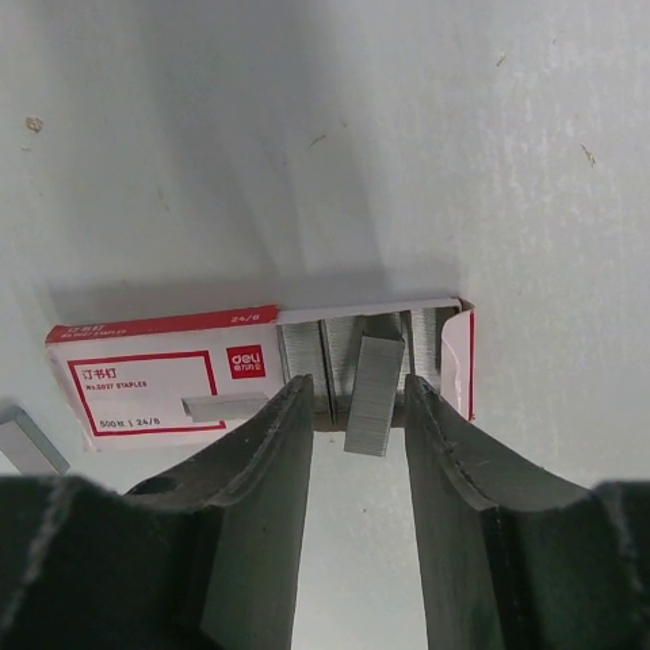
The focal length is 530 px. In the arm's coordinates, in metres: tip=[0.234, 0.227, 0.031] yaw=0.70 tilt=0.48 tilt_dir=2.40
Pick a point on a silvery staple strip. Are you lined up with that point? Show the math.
Silvery staple strip: pixel (14, 434)
Spot straight below the gripper: (359, 378)
Offset right in the picture ≈ -0.114 m
Offset up in the picture ≈ -0.025 m
Picture right, in the arm's axes = (cos(yaw), sin(yaw)) = (cos(0.70), sin(0.70)) = (0.765, 0.644)
Picture up, in the arm's axes = (-sin(yaw), cos(yaw)) = (-0.644, 0.765)
Move = offset right · picture right + offset up · picture up = -0.114 · (0.765, 0.644) + (-0.025) · (-0.644, 0.765) = (-0.071, -0.093) m
Goal = tip + move = (0.234, 0.227) + (-0.071, -0.093) = (0.163, 0.134) m
Length of the move = √((-0.071)² + (-0.093)²) = 0.117 m
Lined up (within 0.02 m)? 0.117 ≥ 0.02, so no
